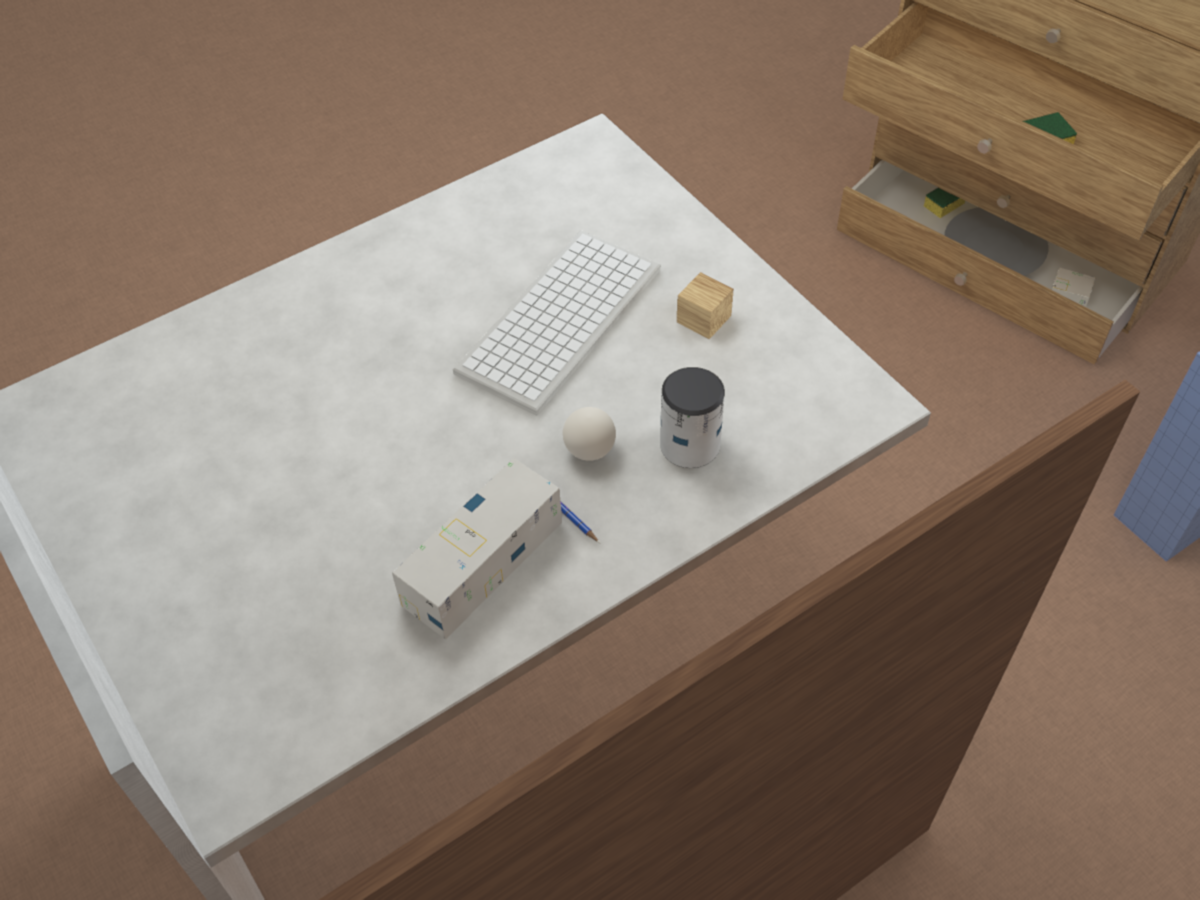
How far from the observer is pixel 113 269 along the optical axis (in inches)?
123.46

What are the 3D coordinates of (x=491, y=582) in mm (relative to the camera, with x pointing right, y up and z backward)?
(-122, -149, -1483)

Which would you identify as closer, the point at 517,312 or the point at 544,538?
the point at 544,538

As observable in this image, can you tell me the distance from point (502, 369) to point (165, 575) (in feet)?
1.568

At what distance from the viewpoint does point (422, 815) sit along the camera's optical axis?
230.6 cm

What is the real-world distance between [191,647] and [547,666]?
1.091 meters

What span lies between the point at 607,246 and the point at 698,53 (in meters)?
1.980

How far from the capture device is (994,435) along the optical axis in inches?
109.84

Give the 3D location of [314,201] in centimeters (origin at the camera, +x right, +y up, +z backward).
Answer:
(-70.8, 61.6, -326.8)

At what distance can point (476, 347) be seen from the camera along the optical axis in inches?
67.18

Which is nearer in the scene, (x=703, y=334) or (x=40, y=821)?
(x=703, y=334)

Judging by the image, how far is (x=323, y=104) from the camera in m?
3.496

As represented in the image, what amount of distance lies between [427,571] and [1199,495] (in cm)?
162.7

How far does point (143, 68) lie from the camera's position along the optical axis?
3.604 meters

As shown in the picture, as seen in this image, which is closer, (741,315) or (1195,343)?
(741,315)

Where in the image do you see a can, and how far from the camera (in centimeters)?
[691, 417], 151.7 centimeters

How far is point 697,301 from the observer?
169.6 cm

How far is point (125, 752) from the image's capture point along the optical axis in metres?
1.120
